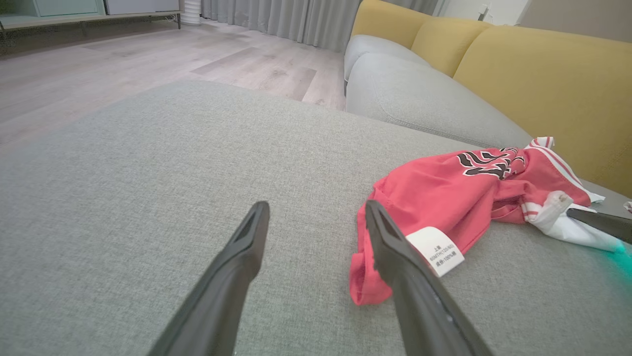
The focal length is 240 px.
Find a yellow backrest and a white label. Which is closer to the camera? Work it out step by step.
Yellow backrest: pixel (543, 74), depth: about 81.1 cm
White label: pixel (437, 249), depth: about 15.8 cm
Compare the depths: 15.8 < 81.1
Answer: white label
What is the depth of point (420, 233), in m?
0.171
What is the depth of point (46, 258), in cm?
14.6
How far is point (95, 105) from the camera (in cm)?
95.2
